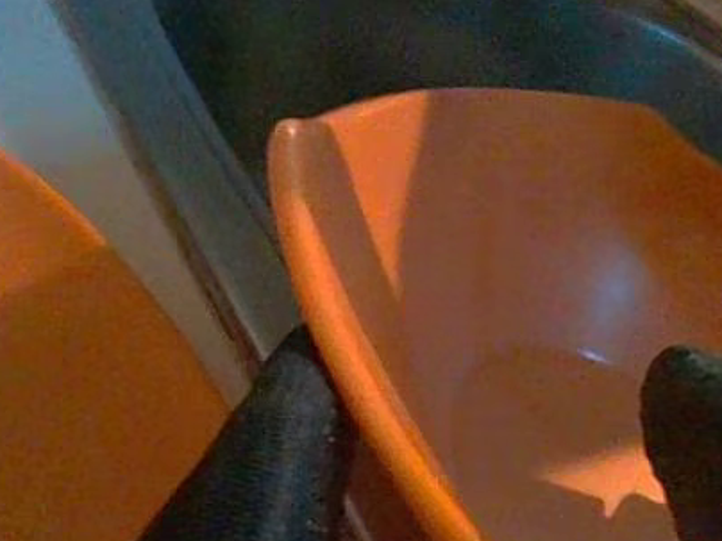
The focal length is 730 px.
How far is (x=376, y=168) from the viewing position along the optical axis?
0.492ft

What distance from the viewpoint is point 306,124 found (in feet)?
0.426

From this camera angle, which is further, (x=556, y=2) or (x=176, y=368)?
(x=556, y=2)

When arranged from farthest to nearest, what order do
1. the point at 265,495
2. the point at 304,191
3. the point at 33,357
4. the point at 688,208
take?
the point at 688,208 → the point at 33,357 → the point at 304,191 → the point at 265,495

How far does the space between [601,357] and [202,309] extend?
112 mm

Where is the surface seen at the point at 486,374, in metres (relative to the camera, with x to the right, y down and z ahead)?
(0.033, 0.027, 0.186)

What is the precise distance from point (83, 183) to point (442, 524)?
0.160m

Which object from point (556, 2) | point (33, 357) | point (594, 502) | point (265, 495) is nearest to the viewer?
point (265, 495)

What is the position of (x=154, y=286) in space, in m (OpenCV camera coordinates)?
(-0.050, 0.004, 0.180)

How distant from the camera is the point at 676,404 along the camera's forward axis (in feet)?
0.293

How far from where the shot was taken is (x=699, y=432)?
0.082m

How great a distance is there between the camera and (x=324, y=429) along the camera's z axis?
78mm

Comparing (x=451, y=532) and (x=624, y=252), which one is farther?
(x=624, y=252)

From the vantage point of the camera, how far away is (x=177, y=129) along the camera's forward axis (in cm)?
22.8

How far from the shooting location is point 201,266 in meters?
0.188

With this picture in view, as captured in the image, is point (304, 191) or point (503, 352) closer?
point (304, 191)

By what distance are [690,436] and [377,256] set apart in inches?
3.14

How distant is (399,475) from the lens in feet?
0.249

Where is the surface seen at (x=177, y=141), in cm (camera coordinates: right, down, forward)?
(-5.5, -3.8, 22.3)

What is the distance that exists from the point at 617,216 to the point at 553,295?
30mm

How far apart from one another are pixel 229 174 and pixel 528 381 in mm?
106

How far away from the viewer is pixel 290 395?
0.081 m

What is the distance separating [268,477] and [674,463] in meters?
0.053
